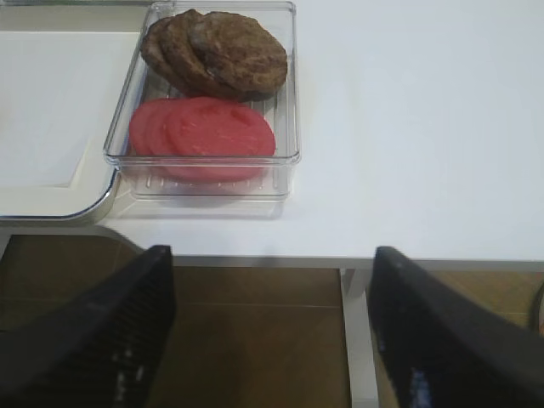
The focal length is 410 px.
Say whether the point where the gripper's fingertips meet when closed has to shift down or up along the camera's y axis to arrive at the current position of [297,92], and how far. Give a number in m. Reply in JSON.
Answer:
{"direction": "up", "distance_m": 0.100}

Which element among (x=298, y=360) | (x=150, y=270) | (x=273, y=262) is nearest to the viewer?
(x=150, y=270)

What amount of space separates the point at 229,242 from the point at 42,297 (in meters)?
1.053

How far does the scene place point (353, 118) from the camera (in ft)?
1.200

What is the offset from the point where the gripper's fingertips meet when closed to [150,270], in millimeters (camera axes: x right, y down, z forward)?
(-29, -6, -22)

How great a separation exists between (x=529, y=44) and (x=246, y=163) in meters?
0.348

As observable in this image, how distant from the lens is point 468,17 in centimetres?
45.7

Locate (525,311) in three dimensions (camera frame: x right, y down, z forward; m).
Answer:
(0.659, 0.316, 1.097)

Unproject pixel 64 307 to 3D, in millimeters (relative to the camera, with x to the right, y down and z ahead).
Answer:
(-42, 23, 83)

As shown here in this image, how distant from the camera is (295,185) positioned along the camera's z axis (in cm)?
32.3

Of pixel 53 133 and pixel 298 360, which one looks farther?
pixel 298 360

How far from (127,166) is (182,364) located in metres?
0.866

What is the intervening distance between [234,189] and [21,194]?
6.22 inches

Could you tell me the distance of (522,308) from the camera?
1101 mm

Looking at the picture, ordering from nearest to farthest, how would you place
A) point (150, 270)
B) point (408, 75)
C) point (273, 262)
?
point (150, 270), point (273, 262), point (408, 75)

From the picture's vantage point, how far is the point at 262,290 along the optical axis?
3.689 feet

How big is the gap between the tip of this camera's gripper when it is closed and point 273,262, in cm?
17.3

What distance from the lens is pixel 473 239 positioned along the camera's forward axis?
29.7cm

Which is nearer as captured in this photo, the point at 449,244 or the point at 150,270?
the point at 150,270

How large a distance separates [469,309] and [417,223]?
232 millimetres

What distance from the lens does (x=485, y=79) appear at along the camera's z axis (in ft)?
1.304

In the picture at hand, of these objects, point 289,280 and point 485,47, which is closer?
point 485,47

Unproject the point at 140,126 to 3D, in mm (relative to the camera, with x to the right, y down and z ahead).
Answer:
(-100, -49, 311)

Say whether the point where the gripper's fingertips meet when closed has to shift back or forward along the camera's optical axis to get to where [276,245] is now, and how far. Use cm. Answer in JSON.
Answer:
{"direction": "forward", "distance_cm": 17.1}

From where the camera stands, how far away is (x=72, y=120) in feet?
1.186

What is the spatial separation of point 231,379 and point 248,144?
0.840 m

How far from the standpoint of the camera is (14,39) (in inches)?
16.86
